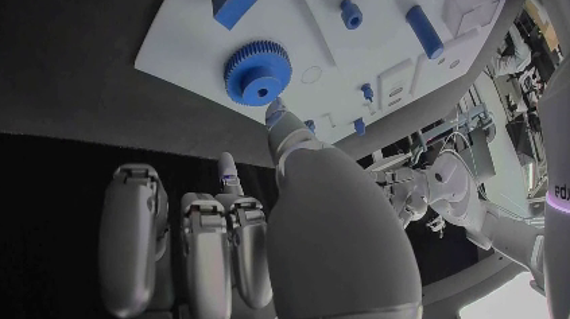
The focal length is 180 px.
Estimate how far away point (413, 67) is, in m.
0.193
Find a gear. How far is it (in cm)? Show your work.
Position in the image: (255, 70)
Endpoints: (258, 41), (258, 105)
Span in the image = 105 - 41 = 64 px
True span: about 4.7 cm
Depth = focal length * true span / span in the image = 180 * 4.7 / 64 = 13.2 cm
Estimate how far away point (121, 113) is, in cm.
13.9
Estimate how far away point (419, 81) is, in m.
0.221
